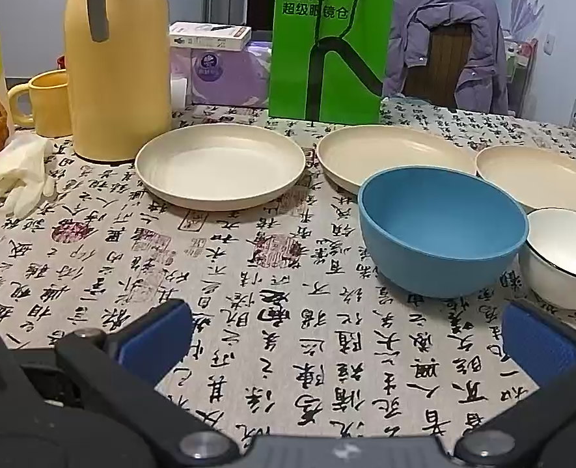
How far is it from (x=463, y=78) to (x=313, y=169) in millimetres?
878

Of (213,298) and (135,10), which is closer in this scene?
(213,298)

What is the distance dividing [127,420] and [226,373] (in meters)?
0.273

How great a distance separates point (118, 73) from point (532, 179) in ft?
1.793

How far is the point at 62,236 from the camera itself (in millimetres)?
449

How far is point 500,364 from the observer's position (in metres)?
0.338

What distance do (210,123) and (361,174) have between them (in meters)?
0.242

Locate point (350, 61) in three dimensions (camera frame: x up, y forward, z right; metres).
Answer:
(0.249, 0.670, 0.088)

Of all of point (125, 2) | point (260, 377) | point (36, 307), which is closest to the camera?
point (260, 377)

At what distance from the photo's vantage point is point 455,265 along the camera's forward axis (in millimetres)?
336

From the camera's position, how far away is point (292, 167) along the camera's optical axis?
56.2cm

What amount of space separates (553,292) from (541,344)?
30.5 centimetres

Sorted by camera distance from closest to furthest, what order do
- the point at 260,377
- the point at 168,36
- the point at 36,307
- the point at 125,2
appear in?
the point at 260,377 → the point at 36,307 → the point at 125,2 → the point at 168,36

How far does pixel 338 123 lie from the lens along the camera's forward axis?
0.723 meters

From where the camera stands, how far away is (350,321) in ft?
1.245

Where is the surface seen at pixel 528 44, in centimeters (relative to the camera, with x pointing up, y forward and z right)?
(87.0, 193.8, 110.6)

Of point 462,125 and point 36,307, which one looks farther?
point 462,125

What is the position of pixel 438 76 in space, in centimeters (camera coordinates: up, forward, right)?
(44.3, 127.7, 42.1)

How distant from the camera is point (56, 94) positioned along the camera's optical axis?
60.5cm

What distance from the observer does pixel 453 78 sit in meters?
1.267

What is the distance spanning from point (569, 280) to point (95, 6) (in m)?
0.521

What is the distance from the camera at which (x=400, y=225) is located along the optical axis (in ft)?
1.469

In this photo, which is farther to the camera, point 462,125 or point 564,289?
point 462,125
